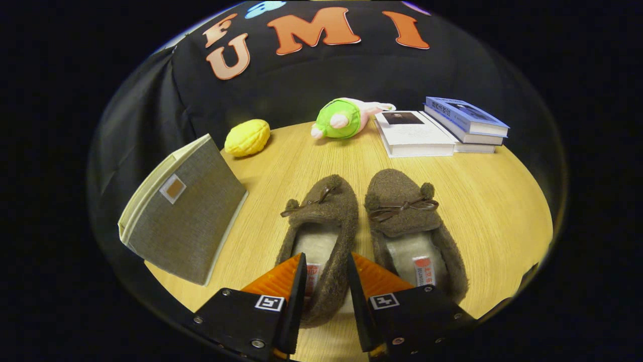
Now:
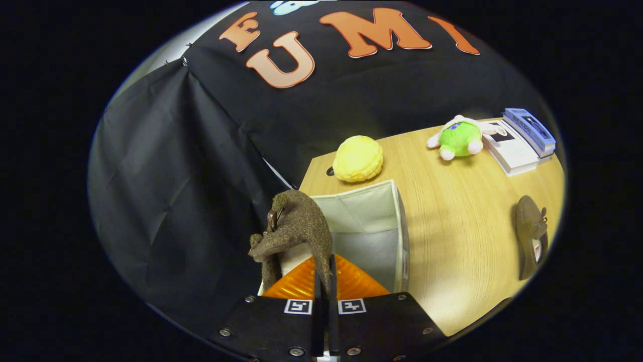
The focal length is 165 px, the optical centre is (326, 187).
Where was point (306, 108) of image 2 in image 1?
[237, 97]
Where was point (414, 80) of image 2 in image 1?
[331, 73]
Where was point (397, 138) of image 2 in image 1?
[301, 125]
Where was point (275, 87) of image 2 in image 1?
[219, 78]
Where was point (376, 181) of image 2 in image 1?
[253, 158]
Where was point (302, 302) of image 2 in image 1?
on the gripper
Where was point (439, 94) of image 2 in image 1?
[357, 87]
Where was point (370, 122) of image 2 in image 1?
[285, 112]
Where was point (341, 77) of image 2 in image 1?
[267, 71]
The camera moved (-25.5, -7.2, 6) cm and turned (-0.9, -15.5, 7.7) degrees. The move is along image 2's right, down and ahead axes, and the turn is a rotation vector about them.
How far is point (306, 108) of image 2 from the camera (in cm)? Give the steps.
In image 1: (237, 97)
Lens distortion: too large to triangulate
Estimated depth: about 67.9 cm
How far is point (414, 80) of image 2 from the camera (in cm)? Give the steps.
In image 1: (331, 73)
Lens distortion: too large to triangulate
Estimated depth: about 43.8 cm
